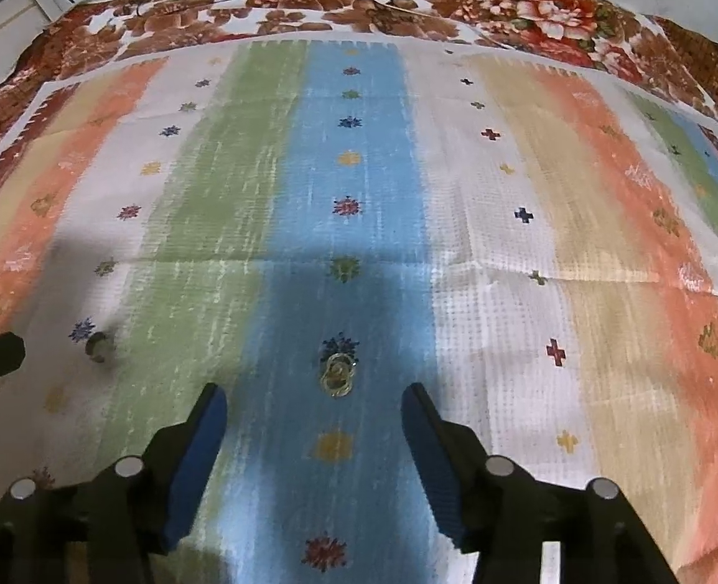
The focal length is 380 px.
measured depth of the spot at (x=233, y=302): 0.243 m
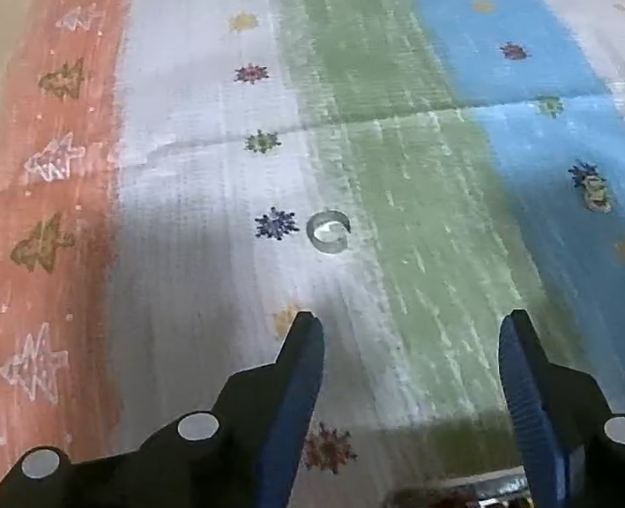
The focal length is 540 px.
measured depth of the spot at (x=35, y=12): 0.378 m
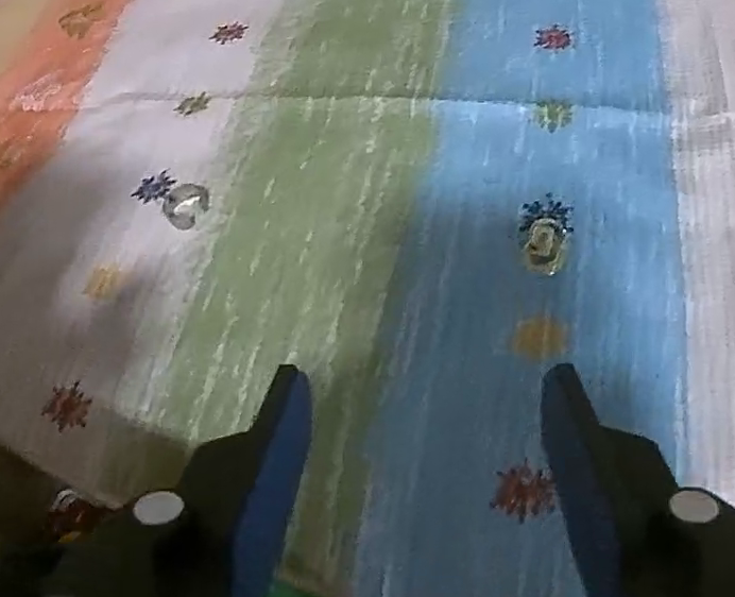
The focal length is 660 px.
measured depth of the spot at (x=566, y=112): 0.294 m
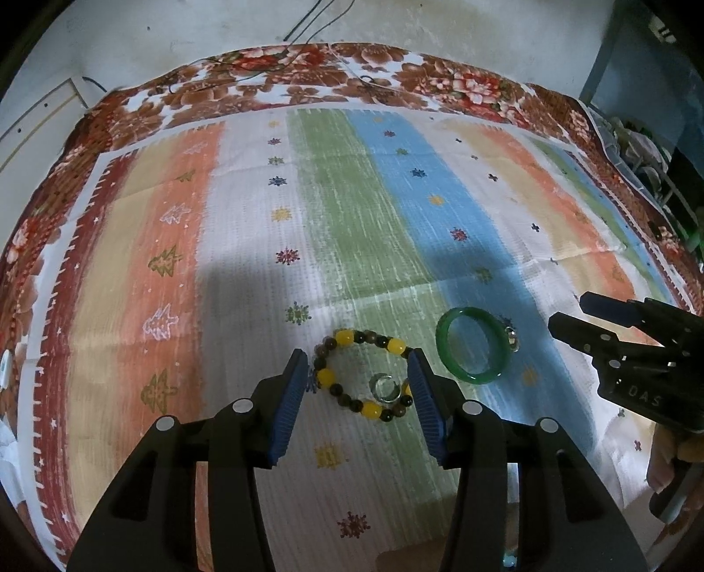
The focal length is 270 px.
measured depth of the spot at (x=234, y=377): 0.185 m
